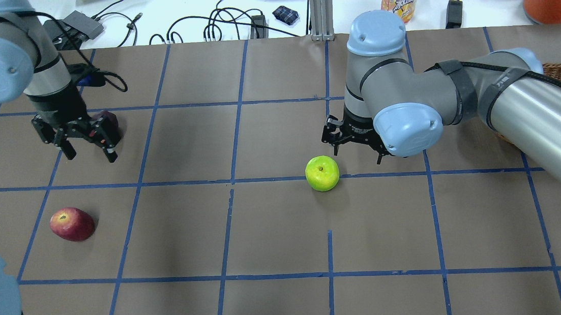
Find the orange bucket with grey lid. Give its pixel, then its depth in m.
(551, 12), 1.095 m
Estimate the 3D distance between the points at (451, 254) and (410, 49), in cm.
60.4
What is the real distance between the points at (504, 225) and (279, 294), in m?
0.531
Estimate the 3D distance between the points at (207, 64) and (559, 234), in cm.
102.3
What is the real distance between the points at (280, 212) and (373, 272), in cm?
25.8
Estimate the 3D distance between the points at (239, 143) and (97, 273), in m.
0.448
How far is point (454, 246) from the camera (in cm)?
79.8
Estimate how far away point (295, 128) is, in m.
0.947
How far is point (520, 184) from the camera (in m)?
0.846
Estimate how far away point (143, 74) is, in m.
1.055
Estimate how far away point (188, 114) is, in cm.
98.9
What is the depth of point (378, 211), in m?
0.838
